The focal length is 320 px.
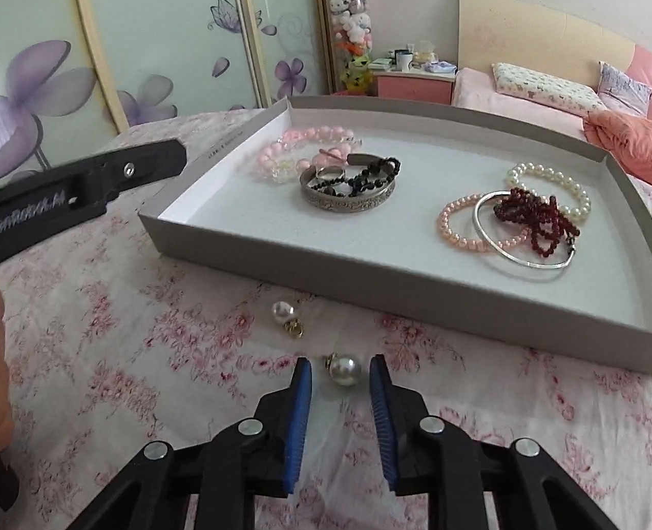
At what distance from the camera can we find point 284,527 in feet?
0.28

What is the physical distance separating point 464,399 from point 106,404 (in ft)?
0.57

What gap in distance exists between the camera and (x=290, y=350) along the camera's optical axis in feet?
0.45

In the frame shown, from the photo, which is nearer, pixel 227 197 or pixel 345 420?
pixel 345 420

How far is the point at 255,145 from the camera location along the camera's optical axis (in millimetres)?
273

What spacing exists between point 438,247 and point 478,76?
1.84m

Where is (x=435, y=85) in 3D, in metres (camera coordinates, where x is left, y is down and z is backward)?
(-0.598, -1.023, -1.498)

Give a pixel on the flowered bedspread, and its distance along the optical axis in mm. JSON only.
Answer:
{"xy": [147, 364], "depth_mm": 140}

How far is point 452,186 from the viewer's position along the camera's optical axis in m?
0.21

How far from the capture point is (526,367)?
114 millimetres

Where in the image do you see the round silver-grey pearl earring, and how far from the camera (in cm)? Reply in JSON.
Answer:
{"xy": [344, 370], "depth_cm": 12.1}

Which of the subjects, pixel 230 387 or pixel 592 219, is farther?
pixel 592 219

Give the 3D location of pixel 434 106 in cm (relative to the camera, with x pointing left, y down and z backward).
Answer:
(-9.6, -14.5, -24.8)

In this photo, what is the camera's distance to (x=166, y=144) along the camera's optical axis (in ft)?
0.41

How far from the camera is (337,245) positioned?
17.9 centimetres

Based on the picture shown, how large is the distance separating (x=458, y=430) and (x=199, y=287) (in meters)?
0.15

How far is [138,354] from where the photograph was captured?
14.5 centimetres

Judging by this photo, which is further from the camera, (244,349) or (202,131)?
(202,131)

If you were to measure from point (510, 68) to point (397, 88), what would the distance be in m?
0.69
